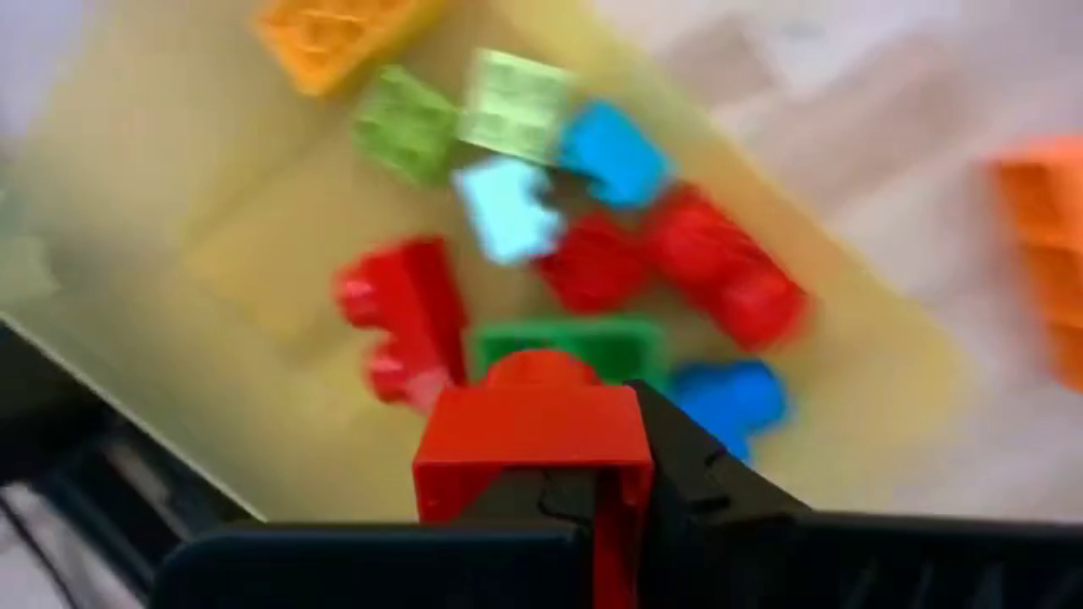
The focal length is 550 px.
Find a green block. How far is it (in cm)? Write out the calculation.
Pixel: (403, 117)
Opposite edges: (365, 99), (449, 151)
Size in pixels = √((449 − 365)² + (151 − 99)²) = 99 px
True size ≈ 3.3 cm
Depth = focal length × true size / size in pixels = 550 × 3.3 / 99 = 18.3 cm
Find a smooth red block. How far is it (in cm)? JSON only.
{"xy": [520, 422], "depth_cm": 7.8}
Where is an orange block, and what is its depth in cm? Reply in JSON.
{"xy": [325, 36], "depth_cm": 19.2}
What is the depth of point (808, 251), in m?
0.210
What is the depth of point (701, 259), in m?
0.189
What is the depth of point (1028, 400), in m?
0.215
